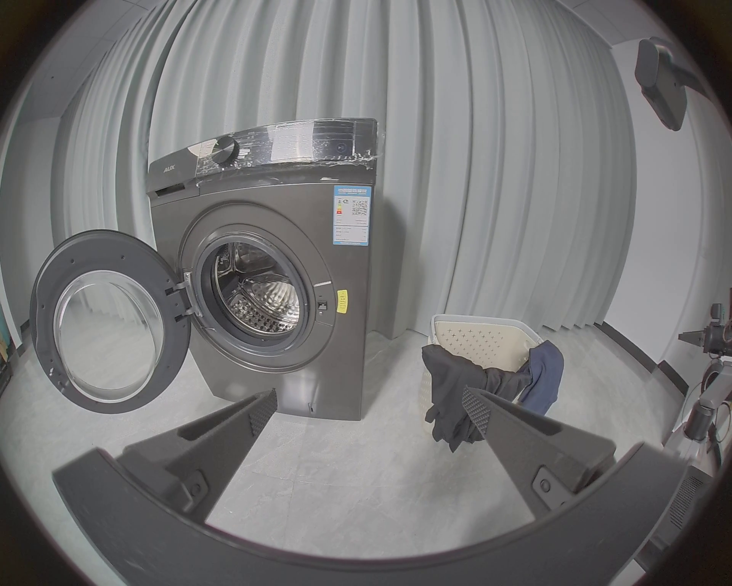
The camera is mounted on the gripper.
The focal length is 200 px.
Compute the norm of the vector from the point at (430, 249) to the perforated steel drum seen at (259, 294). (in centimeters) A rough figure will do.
81 cm or so.
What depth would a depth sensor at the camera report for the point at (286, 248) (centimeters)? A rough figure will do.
39 cm or so.
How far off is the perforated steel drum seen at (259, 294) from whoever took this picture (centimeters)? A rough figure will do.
Around 73 cm.
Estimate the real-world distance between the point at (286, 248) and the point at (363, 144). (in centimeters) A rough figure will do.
Straight line: 25 cm.
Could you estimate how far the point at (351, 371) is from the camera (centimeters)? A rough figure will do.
The depth is 50 cm.
